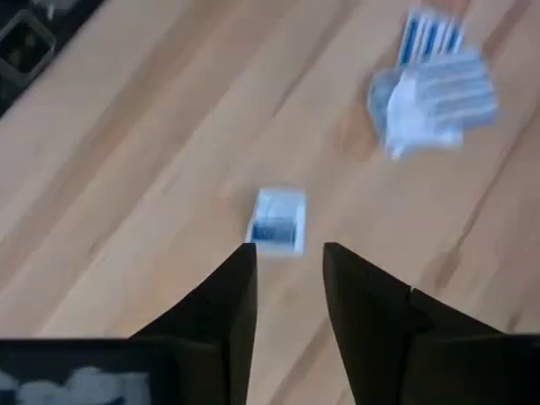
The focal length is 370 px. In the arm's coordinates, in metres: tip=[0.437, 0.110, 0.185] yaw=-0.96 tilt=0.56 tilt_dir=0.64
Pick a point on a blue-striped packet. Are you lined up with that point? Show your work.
Blue-striped packet: pixel (434, 34)
Where the gripper would land: (279, 268)
Offset right in the image: about 0.135 m
Offset up in the image: about 0.202 m
Image right, in the arm's axes = (cos(yaw), sin(yaw)) = (cos(-0.96), sin(-0.96)) = (0.574, -0.819)
Image up, in the arm's axes = (-sin(yaw), cos(yaw)) = (0.819, 0.574)
Move = offset right * image right + offset up * image up = 0.135 * (0.574, -0.819) + 0.202 * (0.819, 0.574) = (0.243, 0.005) m
Goal = tip + move = (0.437, 0.110) + (0.243, 0.005) = (0.680, 0.115) m
Length of the move = sqrt(0.243^2 + 0.005^2) = 0.243 m
Lined up (within 0.02 m)? 0.243 >= 0.02, so no
